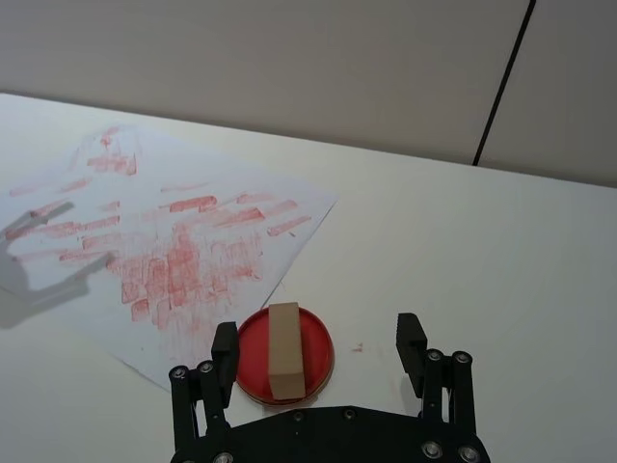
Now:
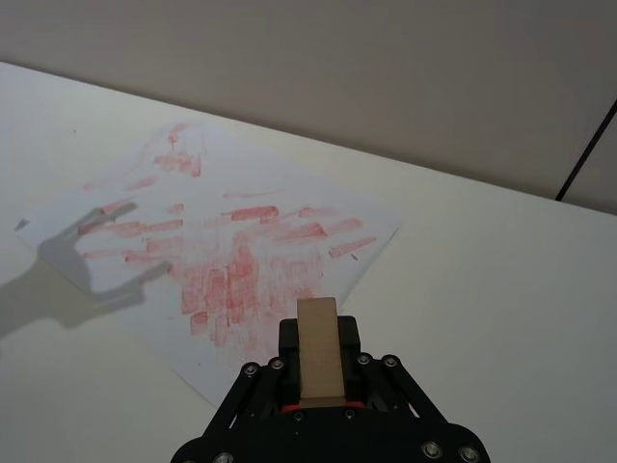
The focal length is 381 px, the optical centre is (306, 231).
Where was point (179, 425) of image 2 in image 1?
[124, 409]
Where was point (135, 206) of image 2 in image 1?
[69, 207]
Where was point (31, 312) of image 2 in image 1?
out of view
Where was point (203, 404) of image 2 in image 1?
[148, 386]
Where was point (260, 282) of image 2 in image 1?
[201, 265]
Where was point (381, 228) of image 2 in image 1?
[316, 206]
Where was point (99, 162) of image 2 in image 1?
[28, 168]
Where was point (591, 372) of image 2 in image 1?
[508, 311]
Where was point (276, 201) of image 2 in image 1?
[213, 190]
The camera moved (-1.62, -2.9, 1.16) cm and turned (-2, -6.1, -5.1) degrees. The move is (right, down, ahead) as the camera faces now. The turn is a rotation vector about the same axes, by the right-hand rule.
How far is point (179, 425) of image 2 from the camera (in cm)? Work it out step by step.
Same point in image 1: (124, 409)
Lens distortion: small
Without the rotation = (124, 409) rotated by (2, 6.1, 5.1) degrees = (160, 372)
Disparity in y = 372 - 425 = -53 px
Pixels from centre = 372 - 231 = 141 px
Depth = (focal length * move down - pixels from centre * move ahead) / disparity = (381 * (-2.9) - 141 * 1.16) / (-53) = (-1104.9 - 163.56) / (-53) = -1268.46 / (-53) = 23.9 cm
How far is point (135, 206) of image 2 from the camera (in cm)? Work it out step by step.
Same point in image 1: (69, 207)
Lens distortion: small
Without the rotation = (69, 207) rotated by (2, 6.1, 5.1) degrees = (125, 177)
Disparity in y = 177 - 206 = -29 px
Pixels from centre = 177 - 231 = -54 px
Depth = (focal length * move down - pixels from centre * move ahead) / disparity = (381 * (-2.9) - (-54) * 1.16) / (-29) = (-1104.9 - (-62.64)) / (-29) = -1042.26 / (-29) = 35.9 cm
